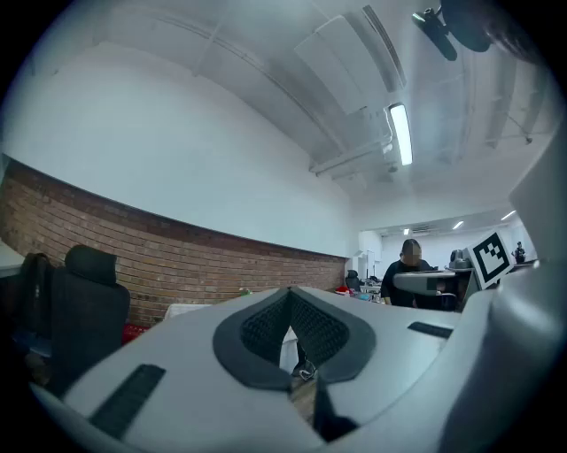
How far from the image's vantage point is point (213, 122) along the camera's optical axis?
1.061 m

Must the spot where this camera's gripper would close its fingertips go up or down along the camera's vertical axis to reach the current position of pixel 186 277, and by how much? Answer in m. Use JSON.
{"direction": "down", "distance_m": 0.382}

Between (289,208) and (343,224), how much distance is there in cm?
182.5

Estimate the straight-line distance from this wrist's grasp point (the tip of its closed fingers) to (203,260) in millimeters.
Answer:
1216

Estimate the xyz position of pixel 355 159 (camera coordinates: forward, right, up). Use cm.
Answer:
(181.9, 108.2, 101.5)

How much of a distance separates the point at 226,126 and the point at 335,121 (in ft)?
5.215

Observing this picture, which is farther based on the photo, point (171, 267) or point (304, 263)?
point (304, 263)

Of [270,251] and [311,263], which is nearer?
[270,251]

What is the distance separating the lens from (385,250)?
469.0 centimetres

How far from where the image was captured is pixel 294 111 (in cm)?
149.0

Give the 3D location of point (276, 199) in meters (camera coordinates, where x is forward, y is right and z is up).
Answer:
(1.576, -0.105, 0.306)

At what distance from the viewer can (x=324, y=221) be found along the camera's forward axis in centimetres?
234.1

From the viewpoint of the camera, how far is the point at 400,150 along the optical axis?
5.360 ft

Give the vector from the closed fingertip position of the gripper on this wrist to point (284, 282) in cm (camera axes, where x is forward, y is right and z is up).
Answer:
(158.0, -1.9, -71.1)

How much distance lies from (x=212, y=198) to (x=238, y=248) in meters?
0.551

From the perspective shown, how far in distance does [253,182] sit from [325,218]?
59.41 inches

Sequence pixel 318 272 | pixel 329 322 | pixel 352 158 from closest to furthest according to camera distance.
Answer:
pixel 329 322 < pixel 352 158 < pixel 318 272

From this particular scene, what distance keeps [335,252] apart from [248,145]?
7.623 feet

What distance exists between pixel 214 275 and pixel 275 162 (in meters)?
1.478

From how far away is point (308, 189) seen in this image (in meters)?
2.100

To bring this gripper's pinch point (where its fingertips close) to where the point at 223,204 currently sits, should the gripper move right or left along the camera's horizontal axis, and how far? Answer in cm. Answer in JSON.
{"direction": "left", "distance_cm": 55.2}

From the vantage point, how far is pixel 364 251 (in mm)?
3737

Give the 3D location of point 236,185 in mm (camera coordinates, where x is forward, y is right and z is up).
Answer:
(1216, -476, 383)

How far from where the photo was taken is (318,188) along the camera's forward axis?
2341mm

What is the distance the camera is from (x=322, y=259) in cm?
241.2

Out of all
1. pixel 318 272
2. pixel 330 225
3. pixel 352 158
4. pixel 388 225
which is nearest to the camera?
pixel 352 158
